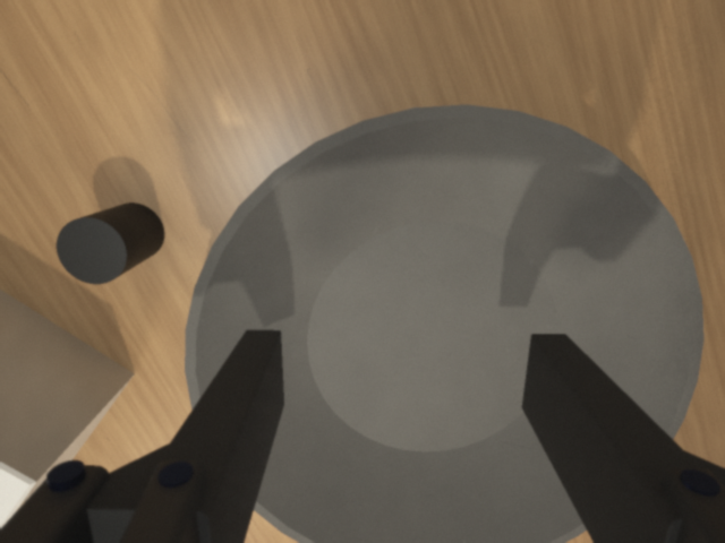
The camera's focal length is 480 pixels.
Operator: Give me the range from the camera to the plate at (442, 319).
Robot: around 15.2 cm
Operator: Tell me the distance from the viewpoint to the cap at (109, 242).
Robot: around 12.2 cm
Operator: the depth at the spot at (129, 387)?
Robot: around 16.2 cm
